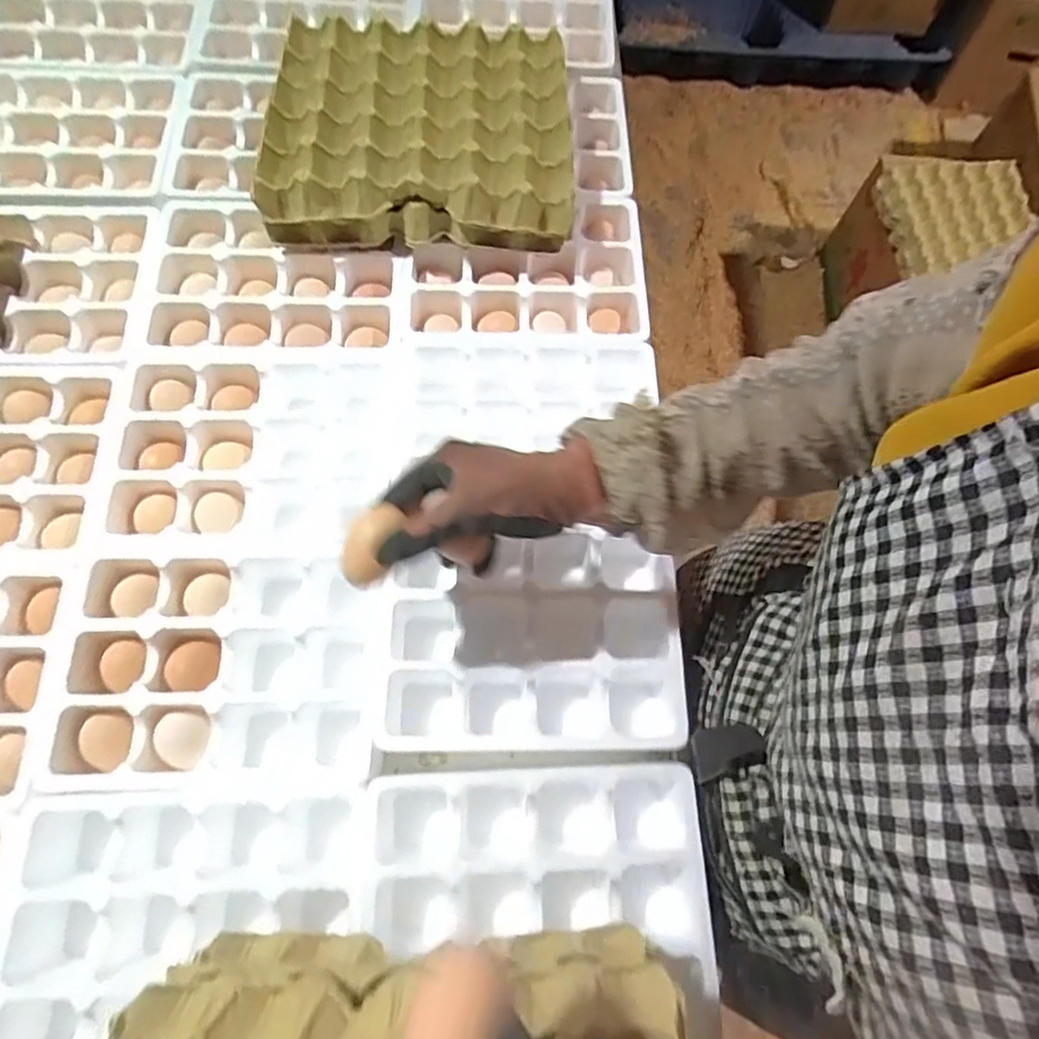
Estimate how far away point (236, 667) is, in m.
0.505
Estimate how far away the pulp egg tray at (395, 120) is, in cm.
68.0
